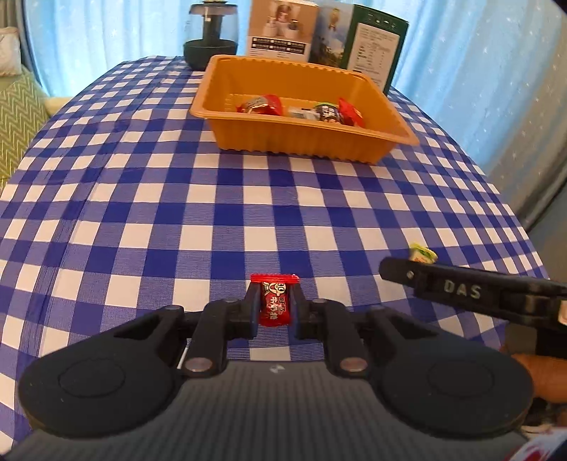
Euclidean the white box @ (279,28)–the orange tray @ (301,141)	32.4 centimetres.
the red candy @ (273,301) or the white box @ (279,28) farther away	The white box.
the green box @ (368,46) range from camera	39.3 centimetres.
